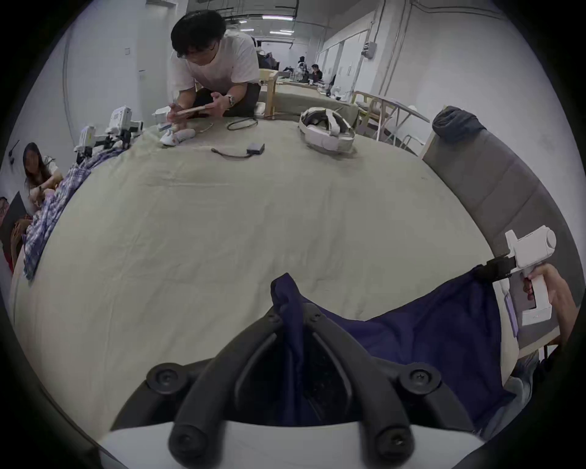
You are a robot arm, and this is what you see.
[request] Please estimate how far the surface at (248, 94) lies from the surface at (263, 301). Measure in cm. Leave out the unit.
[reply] 95.6
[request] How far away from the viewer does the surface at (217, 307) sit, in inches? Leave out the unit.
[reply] 7.5
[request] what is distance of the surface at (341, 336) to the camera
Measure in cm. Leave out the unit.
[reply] 7.5
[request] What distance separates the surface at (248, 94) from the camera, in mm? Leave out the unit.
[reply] 683
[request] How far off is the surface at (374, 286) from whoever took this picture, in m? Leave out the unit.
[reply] 0.244
